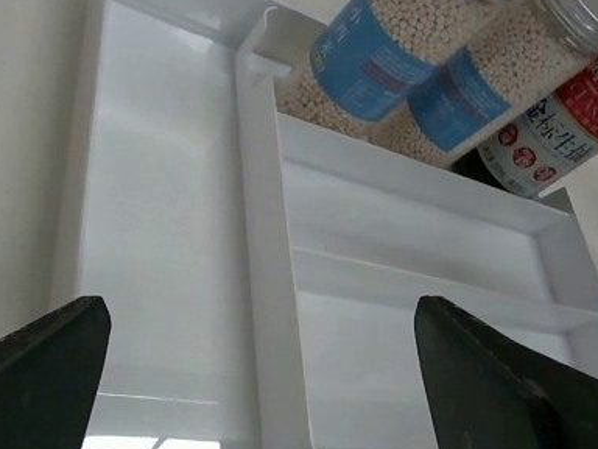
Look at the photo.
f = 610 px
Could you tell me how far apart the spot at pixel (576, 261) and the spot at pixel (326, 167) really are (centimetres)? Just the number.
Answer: 20.9
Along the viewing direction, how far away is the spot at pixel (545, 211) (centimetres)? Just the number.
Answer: 44.3
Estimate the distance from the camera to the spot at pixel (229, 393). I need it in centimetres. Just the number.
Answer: 26.4
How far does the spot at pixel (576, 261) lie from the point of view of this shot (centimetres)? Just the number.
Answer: 44.1
